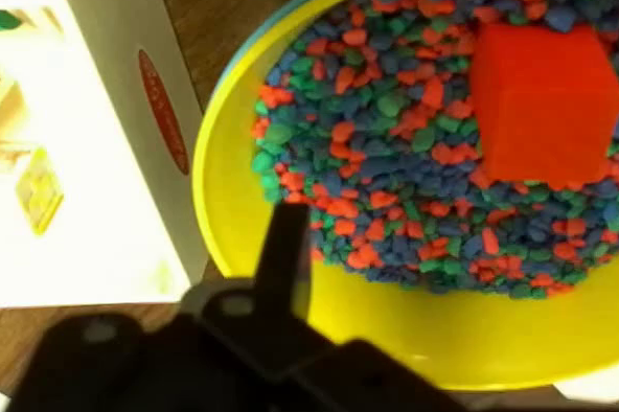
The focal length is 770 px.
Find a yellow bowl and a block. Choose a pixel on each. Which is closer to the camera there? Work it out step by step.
Yellow bowl: at (478, 340), depth: about 30.3 cm
Block: at (548, 94), depth: about 19.8 cm
Comparison: 19.8 < 30.3
Closer to the camera: block
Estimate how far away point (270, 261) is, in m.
0.13
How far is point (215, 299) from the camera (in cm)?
11.5
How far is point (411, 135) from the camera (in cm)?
24.8
